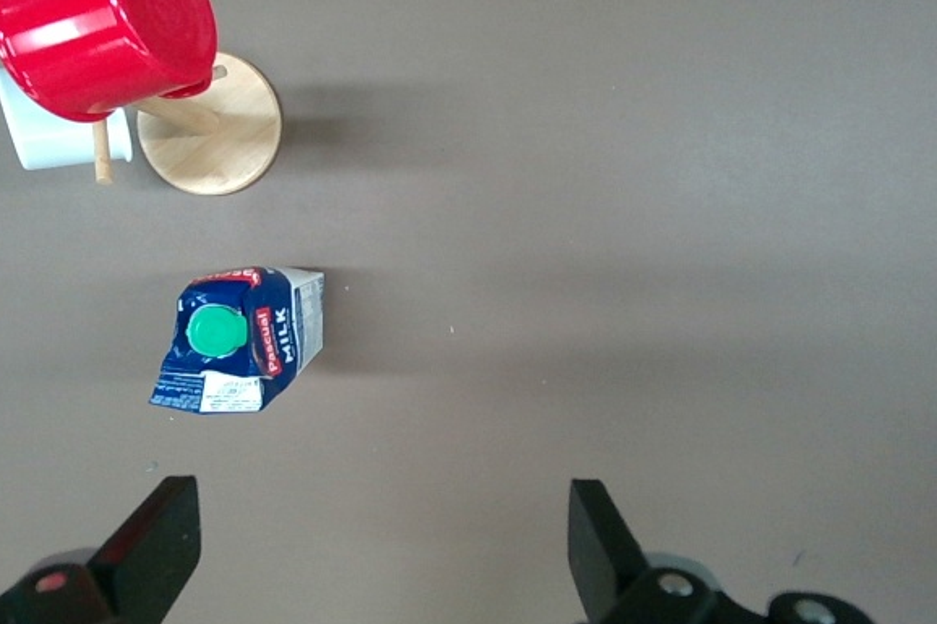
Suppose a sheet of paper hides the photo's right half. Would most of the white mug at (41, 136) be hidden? no
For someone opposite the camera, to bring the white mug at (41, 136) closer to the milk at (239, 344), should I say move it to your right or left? left
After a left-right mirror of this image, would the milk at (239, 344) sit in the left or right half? right
